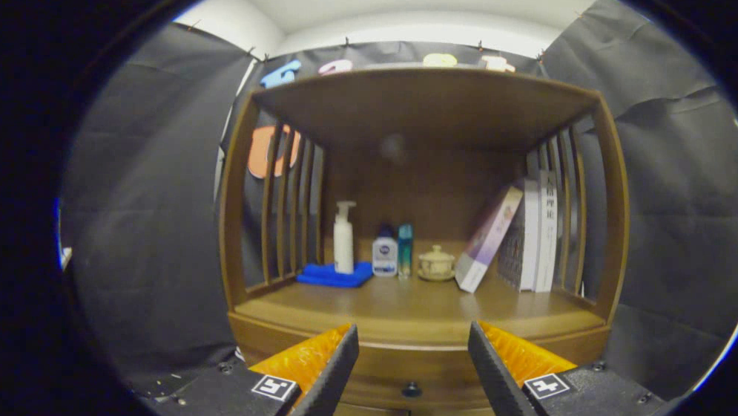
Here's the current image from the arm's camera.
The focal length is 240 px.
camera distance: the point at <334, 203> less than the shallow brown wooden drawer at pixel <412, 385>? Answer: No
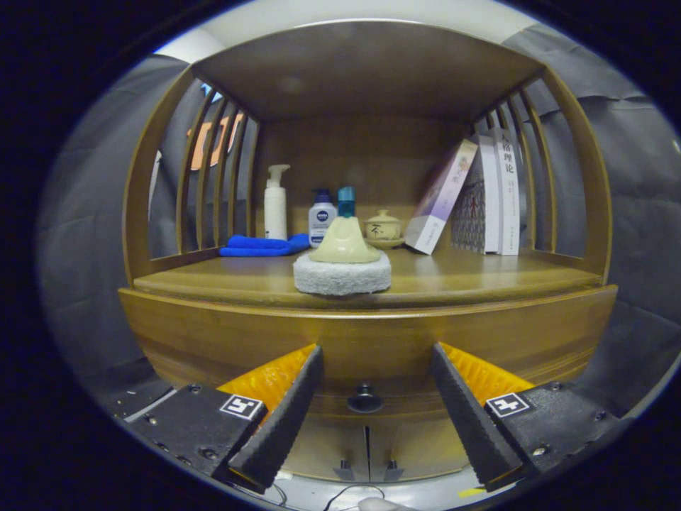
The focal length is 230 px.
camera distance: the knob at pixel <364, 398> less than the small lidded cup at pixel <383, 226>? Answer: Yes
